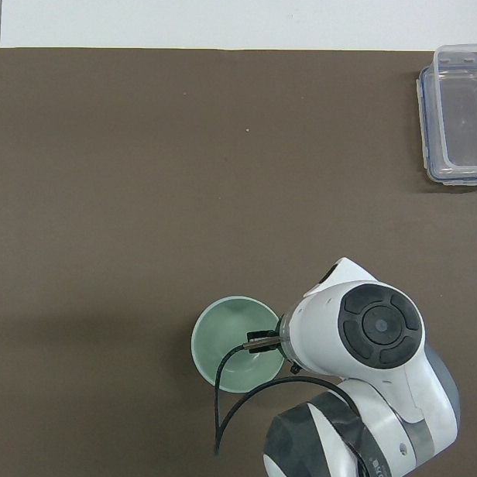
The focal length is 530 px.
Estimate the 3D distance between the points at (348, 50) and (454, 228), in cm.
34.8
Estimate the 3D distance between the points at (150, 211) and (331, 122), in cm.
33.7
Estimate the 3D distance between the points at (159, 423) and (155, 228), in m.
0.314
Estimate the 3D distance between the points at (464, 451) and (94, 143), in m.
0.770
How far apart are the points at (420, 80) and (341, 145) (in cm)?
17.1
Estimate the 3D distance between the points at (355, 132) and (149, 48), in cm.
37.4
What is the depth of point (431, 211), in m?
0.873
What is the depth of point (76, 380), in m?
0.840
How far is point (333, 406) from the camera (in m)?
0.460
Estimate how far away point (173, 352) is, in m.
0.844
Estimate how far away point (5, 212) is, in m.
0.873
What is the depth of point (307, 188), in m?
0.876
